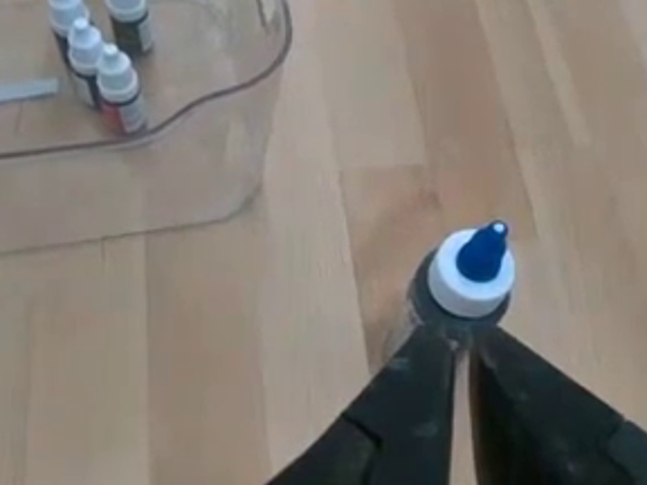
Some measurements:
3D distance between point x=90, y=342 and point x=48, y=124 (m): 0.114
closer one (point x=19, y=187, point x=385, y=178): point x=19, y=187
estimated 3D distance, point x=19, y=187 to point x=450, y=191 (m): 0.189
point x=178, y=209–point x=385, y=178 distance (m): 0.100
